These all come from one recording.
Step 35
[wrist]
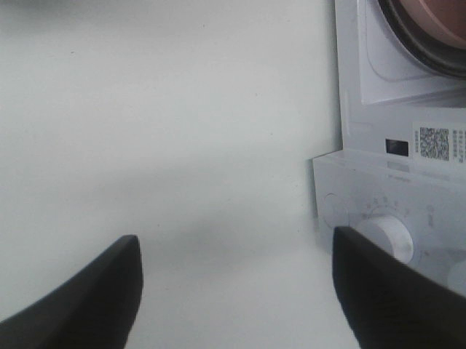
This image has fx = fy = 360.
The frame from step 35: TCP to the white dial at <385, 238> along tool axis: 11 centimetres
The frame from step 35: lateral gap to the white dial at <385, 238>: right 10 centimetres
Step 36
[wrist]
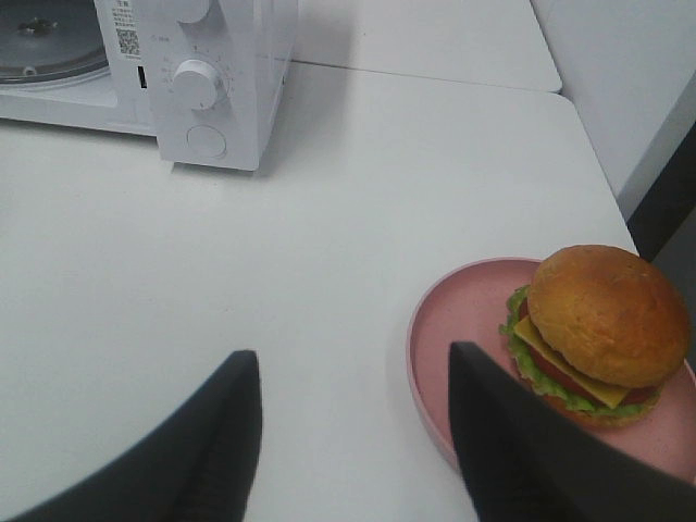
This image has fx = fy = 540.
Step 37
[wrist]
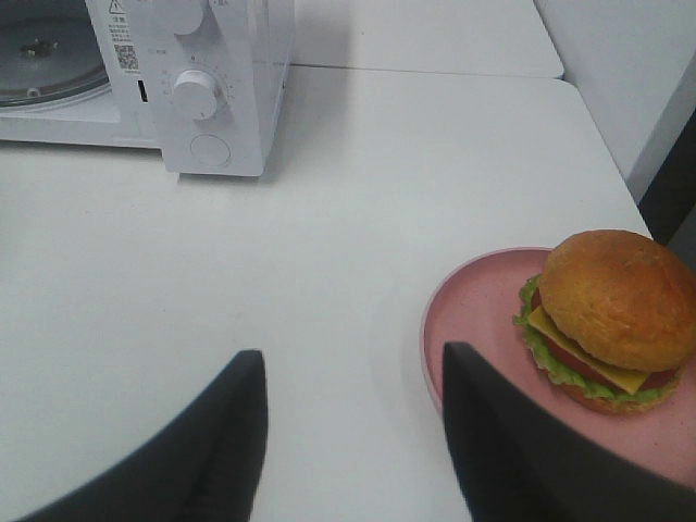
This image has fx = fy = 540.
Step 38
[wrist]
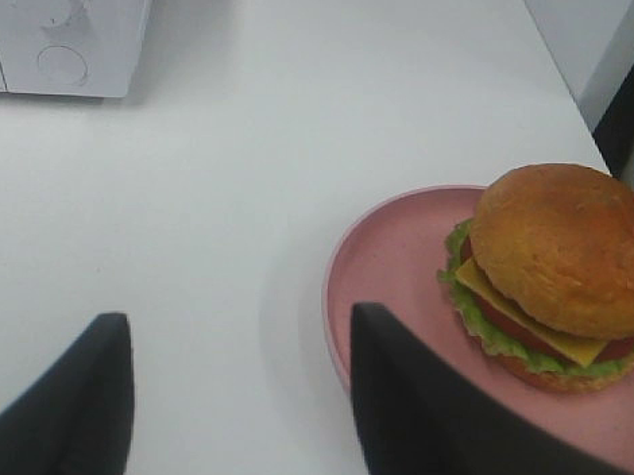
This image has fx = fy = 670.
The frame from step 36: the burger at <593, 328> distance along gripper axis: 20 centimetres
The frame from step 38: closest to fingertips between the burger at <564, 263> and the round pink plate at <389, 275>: the burger
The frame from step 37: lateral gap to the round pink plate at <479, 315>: right 11 centimetres
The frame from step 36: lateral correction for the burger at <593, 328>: right 16 centimetres
